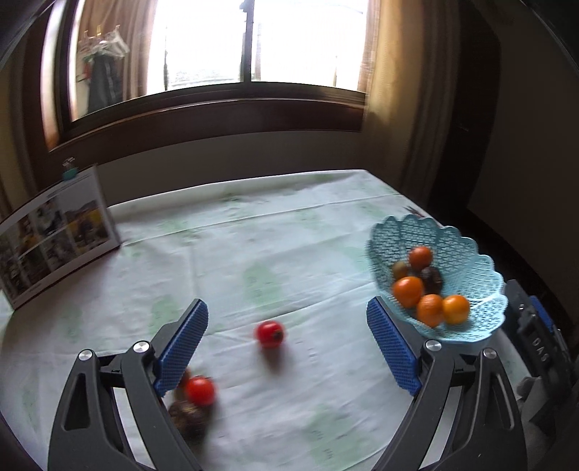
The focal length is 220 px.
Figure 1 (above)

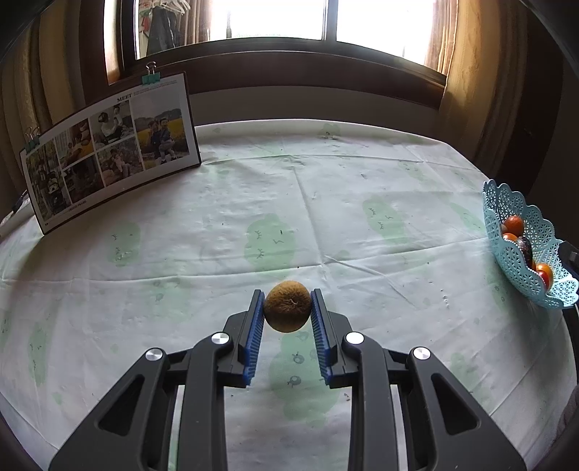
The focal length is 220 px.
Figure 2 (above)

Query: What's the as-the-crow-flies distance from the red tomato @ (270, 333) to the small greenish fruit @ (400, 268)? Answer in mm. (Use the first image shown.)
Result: roughly 182 millimetres
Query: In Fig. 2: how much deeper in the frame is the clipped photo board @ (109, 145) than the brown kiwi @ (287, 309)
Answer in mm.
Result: The gap is 101 millimetres.
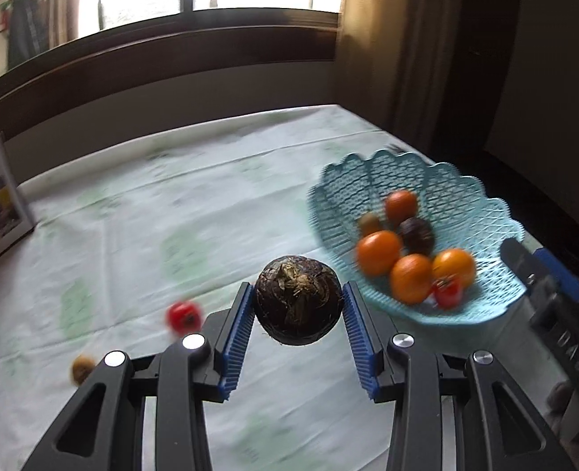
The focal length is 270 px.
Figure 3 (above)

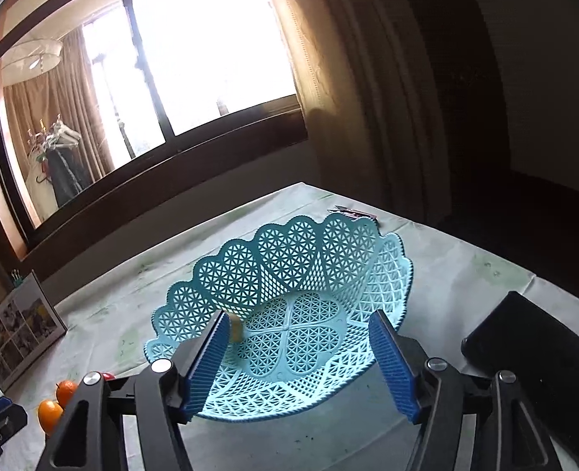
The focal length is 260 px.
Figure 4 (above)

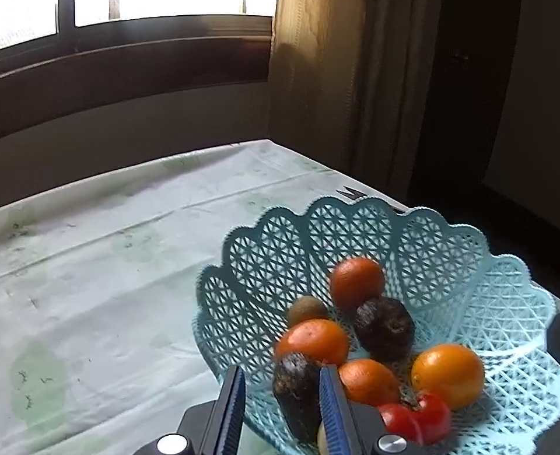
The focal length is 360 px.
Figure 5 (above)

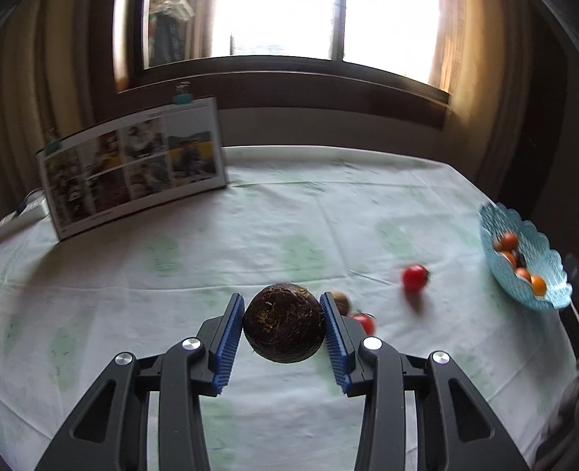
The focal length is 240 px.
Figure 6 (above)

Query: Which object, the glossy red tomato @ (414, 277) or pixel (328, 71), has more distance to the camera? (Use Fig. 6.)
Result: Looks like pixel (328, 71).
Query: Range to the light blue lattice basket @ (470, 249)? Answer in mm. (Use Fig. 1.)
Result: 257 millimetres or so.
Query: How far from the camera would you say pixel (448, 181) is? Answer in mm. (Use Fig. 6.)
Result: The camera is 453 millimetres from pixel (448, 181).
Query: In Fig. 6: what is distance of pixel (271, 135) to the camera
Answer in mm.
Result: Its depth is about 681 millimetres.
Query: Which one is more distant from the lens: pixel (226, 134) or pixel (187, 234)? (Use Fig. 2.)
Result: Pixel (226, 134) is more distant.
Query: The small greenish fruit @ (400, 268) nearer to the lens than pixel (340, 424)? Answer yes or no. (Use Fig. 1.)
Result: no
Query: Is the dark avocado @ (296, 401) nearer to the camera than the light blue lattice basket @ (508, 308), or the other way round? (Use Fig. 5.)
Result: The nearer one is the dark avocado.
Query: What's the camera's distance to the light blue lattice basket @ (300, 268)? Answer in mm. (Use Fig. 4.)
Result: About 267 millimetres.
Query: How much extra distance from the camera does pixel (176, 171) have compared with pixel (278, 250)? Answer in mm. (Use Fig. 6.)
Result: Looks like 49 millimetres.
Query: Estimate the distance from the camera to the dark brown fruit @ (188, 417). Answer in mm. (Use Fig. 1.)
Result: Looks like 116 millimetres.
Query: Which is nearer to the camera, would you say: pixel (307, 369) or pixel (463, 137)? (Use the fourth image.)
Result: The nearer one is pixel (307, 369).
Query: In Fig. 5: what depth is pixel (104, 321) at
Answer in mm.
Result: 224 millimetres or so.
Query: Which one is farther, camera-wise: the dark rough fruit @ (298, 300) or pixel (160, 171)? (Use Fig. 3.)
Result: It would be pixel (160, 171).
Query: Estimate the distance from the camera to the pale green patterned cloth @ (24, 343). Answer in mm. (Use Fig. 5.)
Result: About 198 millimetres from the camera.
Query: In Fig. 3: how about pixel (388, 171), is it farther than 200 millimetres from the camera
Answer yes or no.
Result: yes
